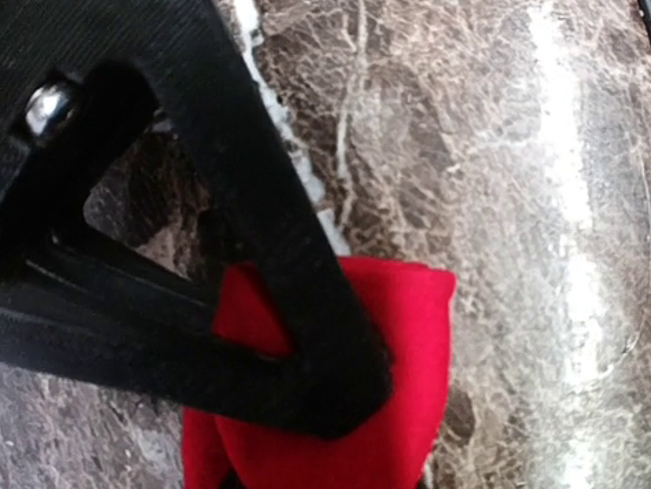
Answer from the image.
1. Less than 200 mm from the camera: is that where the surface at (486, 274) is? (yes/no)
Yes.
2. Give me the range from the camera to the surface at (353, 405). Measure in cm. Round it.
7 cm.
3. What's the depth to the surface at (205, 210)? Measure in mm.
110 mm.
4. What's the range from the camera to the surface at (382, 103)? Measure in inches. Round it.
4 in.
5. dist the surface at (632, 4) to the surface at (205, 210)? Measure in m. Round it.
0.11 m.
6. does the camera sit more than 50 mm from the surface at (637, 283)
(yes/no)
Yes.
